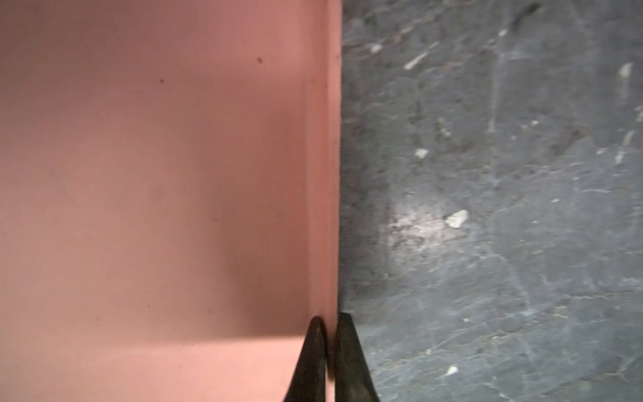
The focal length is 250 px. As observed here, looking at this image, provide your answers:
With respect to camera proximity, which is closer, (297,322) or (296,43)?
(296,43)

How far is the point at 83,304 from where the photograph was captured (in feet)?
0.31

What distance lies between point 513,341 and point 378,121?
0.355 feet

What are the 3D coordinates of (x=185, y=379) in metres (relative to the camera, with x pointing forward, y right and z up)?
(0.104, -0.053, -0.065)

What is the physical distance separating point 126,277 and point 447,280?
0.383ft

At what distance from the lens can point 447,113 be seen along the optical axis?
0.07 meters

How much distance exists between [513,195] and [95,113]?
135mm

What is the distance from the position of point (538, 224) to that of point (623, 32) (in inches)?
2.29

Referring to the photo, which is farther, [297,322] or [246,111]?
[297,322]

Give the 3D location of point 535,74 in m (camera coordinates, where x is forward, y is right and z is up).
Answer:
(0.070, 0.064, 0.035)

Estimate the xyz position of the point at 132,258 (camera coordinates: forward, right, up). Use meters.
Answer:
(0.090, -0.065, -0.018)

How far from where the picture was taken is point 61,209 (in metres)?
0.08

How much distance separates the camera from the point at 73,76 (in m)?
0.07

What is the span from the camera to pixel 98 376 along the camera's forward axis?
102 millimetres

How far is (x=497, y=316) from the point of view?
10.2cm

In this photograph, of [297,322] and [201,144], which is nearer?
[201,144]

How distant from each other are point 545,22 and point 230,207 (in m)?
0.11

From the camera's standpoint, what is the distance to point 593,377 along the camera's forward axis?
11.6 cm

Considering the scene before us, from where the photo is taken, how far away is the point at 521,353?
0.11 m

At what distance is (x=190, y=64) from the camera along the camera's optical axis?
0.07 meters

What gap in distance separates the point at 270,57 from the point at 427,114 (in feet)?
0.16
